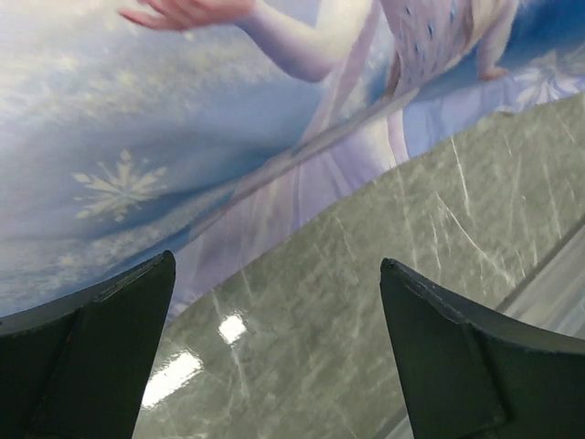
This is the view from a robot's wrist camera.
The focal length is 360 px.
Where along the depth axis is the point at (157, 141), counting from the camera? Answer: 0.164 m
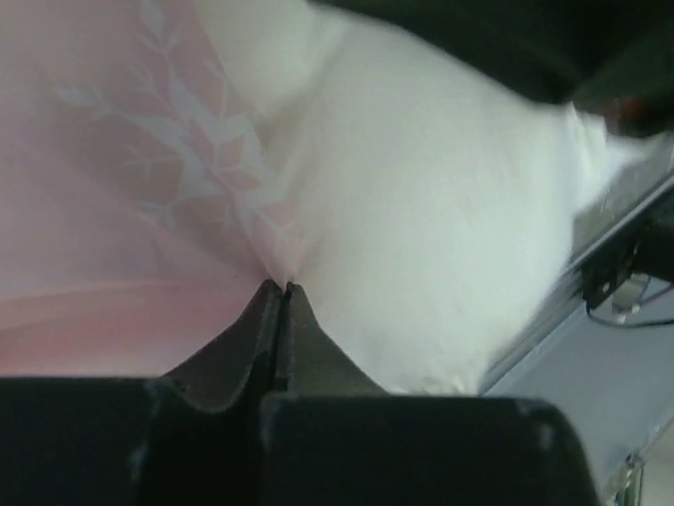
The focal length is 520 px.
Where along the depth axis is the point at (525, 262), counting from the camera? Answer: 0.199 m
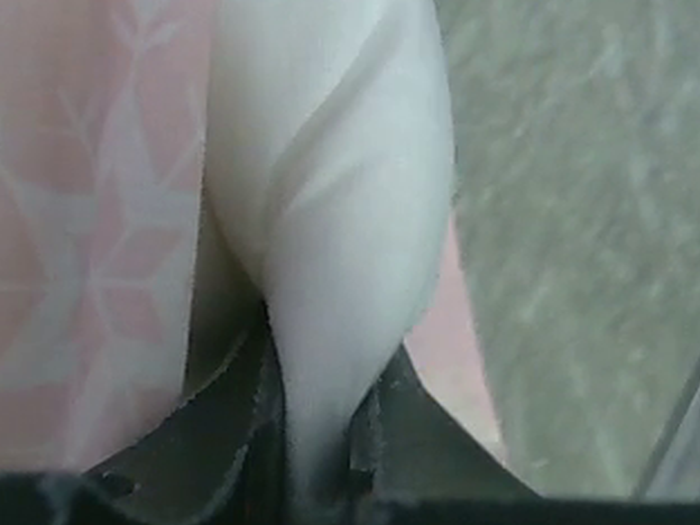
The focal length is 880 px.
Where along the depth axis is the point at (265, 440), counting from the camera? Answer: 0.091 m
